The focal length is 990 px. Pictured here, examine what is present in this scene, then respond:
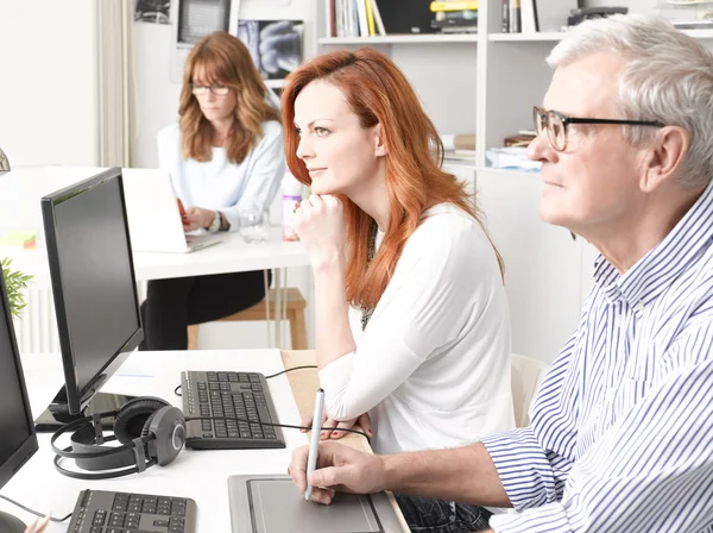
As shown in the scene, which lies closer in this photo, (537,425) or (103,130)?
(537,425)

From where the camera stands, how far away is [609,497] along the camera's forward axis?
110cm

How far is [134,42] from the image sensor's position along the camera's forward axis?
4418 mm

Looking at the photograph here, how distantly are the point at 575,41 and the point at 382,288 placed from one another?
0.80 meters

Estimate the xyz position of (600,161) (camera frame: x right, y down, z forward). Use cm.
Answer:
(29, -12, 117)

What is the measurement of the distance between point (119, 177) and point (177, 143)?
6.49 ft

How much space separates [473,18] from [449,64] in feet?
2.03

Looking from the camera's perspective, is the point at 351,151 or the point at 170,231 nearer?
the point at 351,151

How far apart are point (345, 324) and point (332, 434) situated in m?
0.22

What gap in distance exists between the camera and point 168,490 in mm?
1407

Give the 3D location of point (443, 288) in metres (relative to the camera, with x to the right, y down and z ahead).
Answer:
(0.15, 0.04, 1.75)

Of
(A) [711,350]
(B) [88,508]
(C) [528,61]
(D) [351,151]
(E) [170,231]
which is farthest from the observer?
(C) [528,61]

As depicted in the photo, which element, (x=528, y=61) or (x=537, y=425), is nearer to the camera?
(x=537, y=425)

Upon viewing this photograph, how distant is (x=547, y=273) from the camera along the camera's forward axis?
140 inches

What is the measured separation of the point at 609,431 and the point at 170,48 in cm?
369

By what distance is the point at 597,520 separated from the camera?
1.11m

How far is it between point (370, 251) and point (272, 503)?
2.69 feet

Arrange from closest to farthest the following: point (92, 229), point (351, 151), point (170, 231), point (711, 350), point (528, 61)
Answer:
point (711, 350), point (92, 229), point (351, 151), point (170, 231), point (528, 61)

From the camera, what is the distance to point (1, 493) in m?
1.38

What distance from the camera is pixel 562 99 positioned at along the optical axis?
1.20 m

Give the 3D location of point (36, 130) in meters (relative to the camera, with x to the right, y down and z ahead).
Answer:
(-1.36, -0.58, 4.19)

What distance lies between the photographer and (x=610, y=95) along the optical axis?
1.16 meters

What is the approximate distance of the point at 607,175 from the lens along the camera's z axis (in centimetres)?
117
